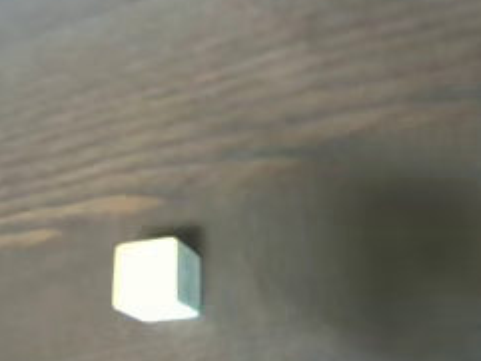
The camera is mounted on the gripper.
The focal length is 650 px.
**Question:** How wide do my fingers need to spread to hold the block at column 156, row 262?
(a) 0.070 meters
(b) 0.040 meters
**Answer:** b

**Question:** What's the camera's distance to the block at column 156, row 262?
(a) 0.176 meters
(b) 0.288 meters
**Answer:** b

